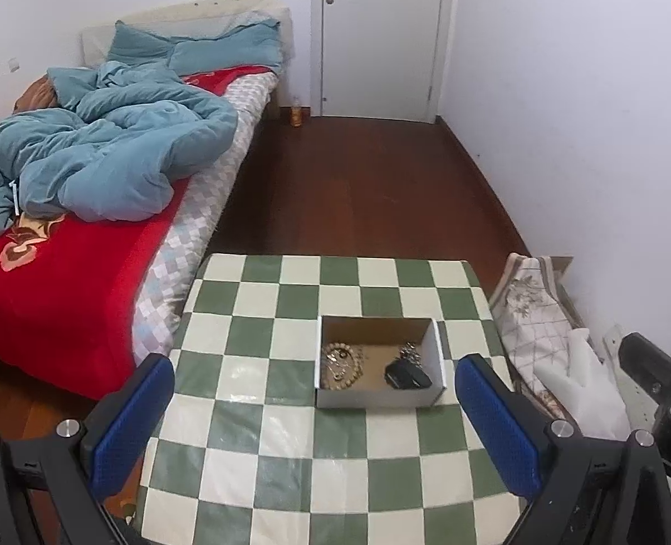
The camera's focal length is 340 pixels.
**Question:** Let me know whether point (221, 391) is farther from the camera than 0.8 metres. Return a boolean.
**Answer:** False

**Question:** Depth reading at point (222, 409), in metres? Just the number.
**Answer:** 0.5

**Question:** Range to point (374, 200), in metres? Just the number.
**Answer:** 1.7

**Question:** Would you say point (456, 193) lies more than 4 metres from where the camera is? Return a boolean.
**Answer:** False

